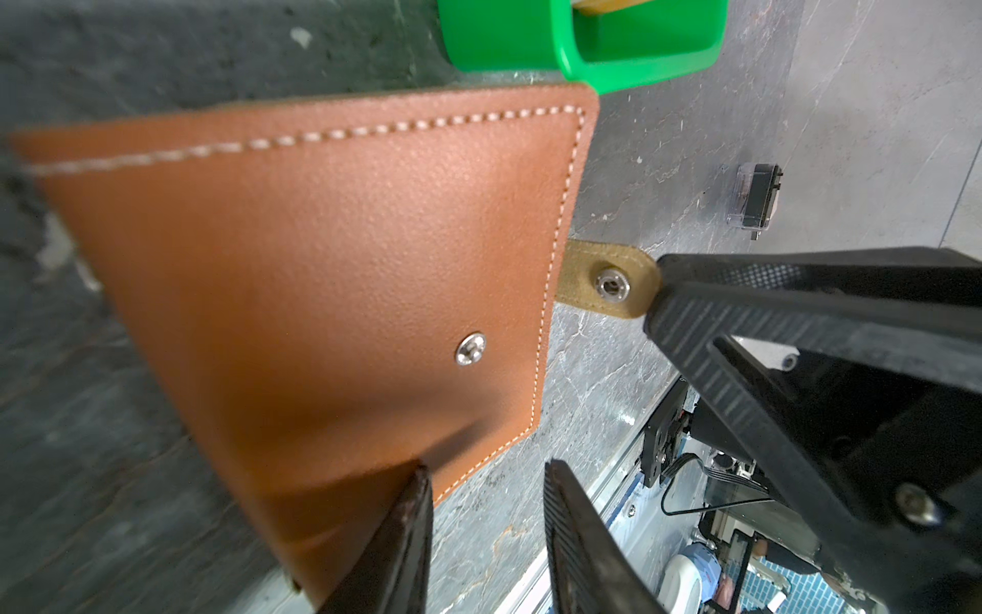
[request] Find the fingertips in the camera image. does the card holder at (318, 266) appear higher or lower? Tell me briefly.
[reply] The card holder at (318, 266) is higher in the camera image.
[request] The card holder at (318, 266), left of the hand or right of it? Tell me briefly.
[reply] To reach the card holder at (318, 266), the hand has to go left.
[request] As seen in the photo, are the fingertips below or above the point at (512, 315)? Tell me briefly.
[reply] The fingertips appear below the point at (512, 315) in the photo.
